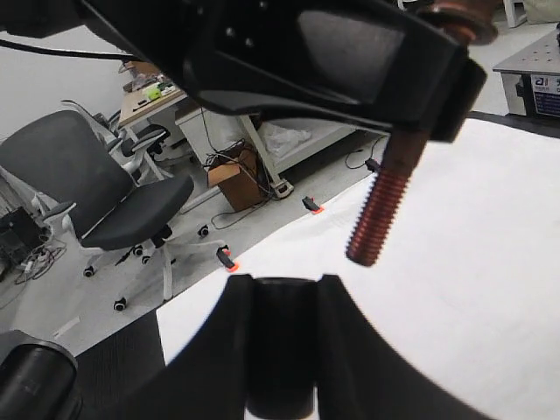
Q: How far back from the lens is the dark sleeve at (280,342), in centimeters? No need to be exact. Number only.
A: 10
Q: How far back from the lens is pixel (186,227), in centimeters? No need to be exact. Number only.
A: 250
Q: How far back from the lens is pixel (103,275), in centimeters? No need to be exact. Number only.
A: 252
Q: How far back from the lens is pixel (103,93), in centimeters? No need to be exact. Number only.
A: 350
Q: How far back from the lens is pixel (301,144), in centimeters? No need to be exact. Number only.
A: 233
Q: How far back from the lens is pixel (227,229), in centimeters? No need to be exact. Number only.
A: 225
